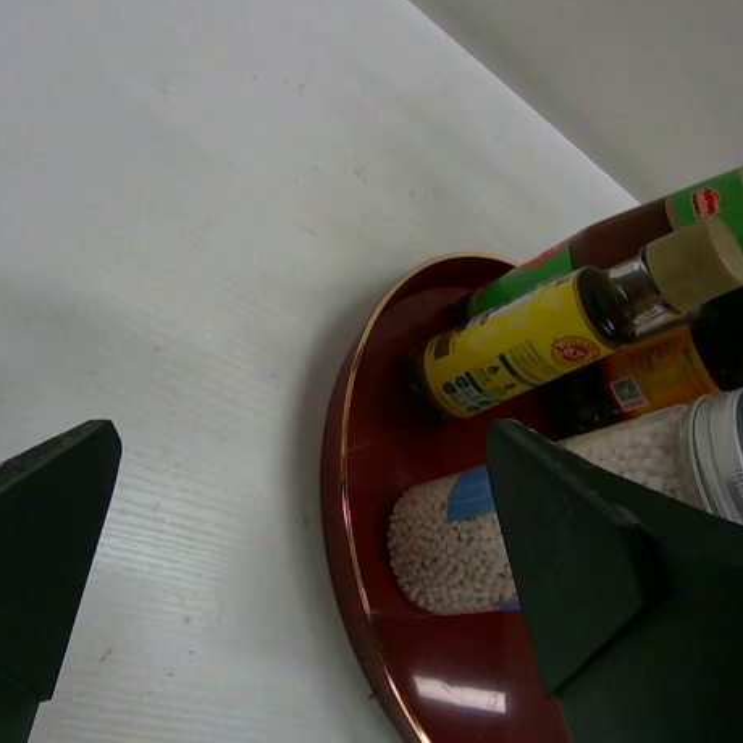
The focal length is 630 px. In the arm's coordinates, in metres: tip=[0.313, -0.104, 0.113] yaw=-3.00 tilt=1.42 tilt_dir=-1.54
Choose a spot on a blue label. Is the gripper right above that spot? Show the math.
Blue label: pixel (469, 501)
Where the gripper would land: (132, 521)
Error right in the picture ≈ 0.115 m
Error up in the picture ≈ 0.015 m
Picture right, in the arm's axes = (cos(yaw), sin(yaw)) = (cos(-3.00), sin(-3.00)) = (-0.990, -0.141)
Picture up, in the arm's axes = (-sin(yaw), cos(yaw)) = (0.141, -0.990)
Move = error right · picture right + error up · picture up = 0.115 · (-0.990, -0.141) + 0.015 · (0.141, -0.990) = (-0.112, -0.031) m
Target = tip + move = (0.313, -0.104) + (-0.112, -0.031) = (0.201, -0.135) m
Distance to move = √((-0.112)² + (-0.031)²) = 0.116 m
Lined up (within 0.02 m)? 0.116 ≥ 0.02, so no
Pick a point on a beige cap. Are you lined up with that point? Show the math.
Beige cap: pixel (695, 265)
Where the gripper would land: (132, 521)
Error right in the picture ≈ 0.133 m
Error up in the picture ≈ 0.080 m
Picture right, in the arm's axes = (cos(yaw), sin(yaw)) = (cos(-3.00), sin(-3.00)) = (-0.990, -0.141)
Picture up, in the arm's axes = (-sin(yaw), cos(yaw)) = (0.141, -0.990)
Move = error right · picture right + error up · picture up = 0.133 · (-0.990, -0.141) + 0.080 · (0.141, -0.990) = (-0.120, -0.098) m
Target = tip + move = (0.313, -0.104) + (-0.120, -0.098) = (0.193, -0.202) m
Distance to move = √((-0.120)² + (-0.098)²) = 0.155 m
Lined up (within 0.02 m)? 0.155 ≥ 0.02, so no
